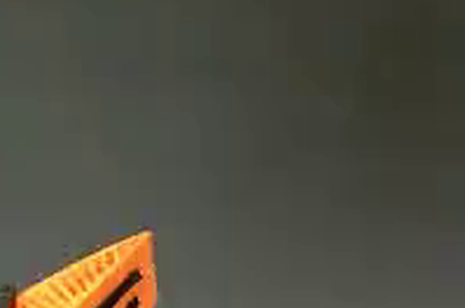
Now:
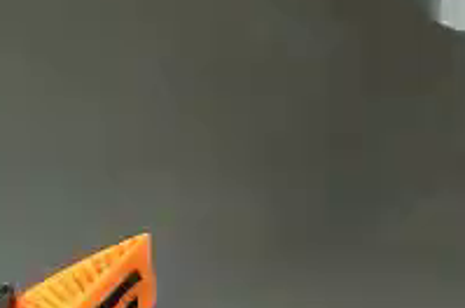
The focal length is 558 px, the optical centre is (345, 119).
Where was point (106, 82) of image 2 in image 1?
out of view
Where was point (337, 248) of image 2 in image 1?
[410, 22]
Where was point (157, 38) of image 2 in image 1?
out of view
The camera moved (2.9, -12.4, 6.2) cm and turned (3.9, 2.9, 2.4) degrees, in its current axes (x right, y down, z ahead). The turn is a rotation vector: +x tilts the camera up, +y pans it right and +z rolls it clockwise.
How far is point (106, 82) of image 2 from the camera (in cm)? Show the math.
Match in image 1: out of view, so can't triangulate
Estimated depth ≈ 28.7 cm
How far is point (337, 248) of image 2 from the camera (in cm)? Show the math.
Match in image 1: (410, 22)
Lens distortion: small
With the camera's turn undone = (410, 22) rotated by (-3.9, -2.9, -2.4) degrees = (378, 59)
Disparity in y = 59 − 248 = -189 px
Pixels from centre = 59 − 119 = -60 px
Depth = (focal length × move down − pixels from centre × move ahead) / disparity = (558 × (-12.4) − (-60) × 6.2) / (-189) = (-6919.2 − (-372)) / (-189) = -6547.2 / (-189) = 34.6 cm
